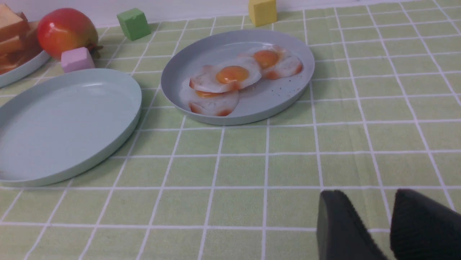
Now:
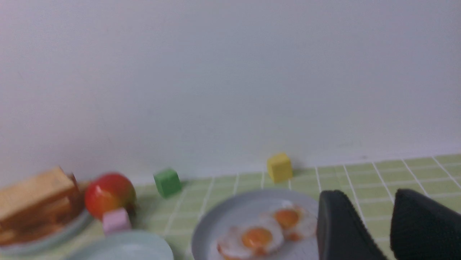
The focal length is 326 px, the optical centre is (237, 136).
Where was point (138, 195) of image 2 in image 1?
[101, 36]
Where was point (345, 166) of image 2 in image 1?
[336, 9]
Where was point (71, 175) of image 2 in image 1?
[20, 14]
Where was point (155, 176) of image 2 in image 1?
[119, 16]
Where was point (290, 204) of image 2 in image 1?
[272, 46]
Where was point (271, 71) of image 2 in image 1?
out of view
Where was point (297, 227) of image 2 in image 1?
[276, 66]
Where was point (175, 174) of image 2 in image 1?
[142, 14]
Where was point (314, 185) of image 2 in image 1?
[299, 28]
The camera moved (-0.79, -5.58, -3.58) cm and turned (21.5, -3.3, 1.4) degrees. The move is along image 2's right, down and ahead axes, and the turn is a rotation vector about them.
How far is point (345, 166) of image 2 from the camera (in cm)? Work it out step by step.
Match in image 1: (336, 9)
Lens distortion: small
Without the rotation = (336, 9) rotated by (-21.5, 3.3, -1.4) degrees = (348, 134)
Disparity in y = 134 - 166 = -32 px
Pixels from centre = 134 - 136 = -2 px
Depth = (focal length · move down - pixels from centre · move ahead) / disparity = (326 · (-5.58) - (-2) · (-3.58)) / (-32) = (-1819.08 - 7.16) / (-32) = -1826.24 / (-32) = 57.1 cm
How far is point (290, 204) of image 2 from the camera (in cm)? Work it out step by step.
Match in image 1: (272, 46)
Lens distortion: small
Without the rotation = (272, 46) rotated by (-21.5, 3.3, -1.4) degrees = (289, 169)
Disparity in y = 169 - 204 = -35 px
Pixels from centre = 169 - 136 = 33 px
Depth = (focal length · move down - pixels from centre · move ahead) / disparity = (326 · (-5.58) - 33 · (-3.58)) / (-35) = (-1819.08 - (-118.14)) / (-35) = -1700.94 / (-35) = 48.6 cm
